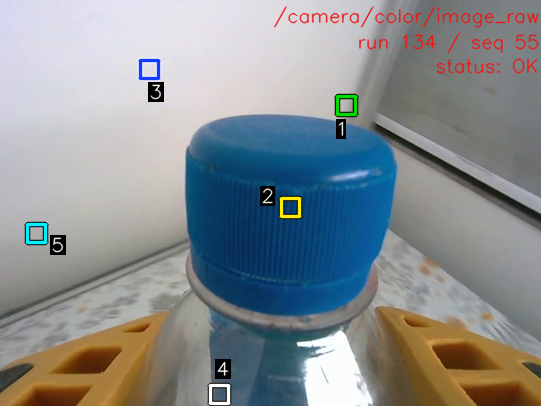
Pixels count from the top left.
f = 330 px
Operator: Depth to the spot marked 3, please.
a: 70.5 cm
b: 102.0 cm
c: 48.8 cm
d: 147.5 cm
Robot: c
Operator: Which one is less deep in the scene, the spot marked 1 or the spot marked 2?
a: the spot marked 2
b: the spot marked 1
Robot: a
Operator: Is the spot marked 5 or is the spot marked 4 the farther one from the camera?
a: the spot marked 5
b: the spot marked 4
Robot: a
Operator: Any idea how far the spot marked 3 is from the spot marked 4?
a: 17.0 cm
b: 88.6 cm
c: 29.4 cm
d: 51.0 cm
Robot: d
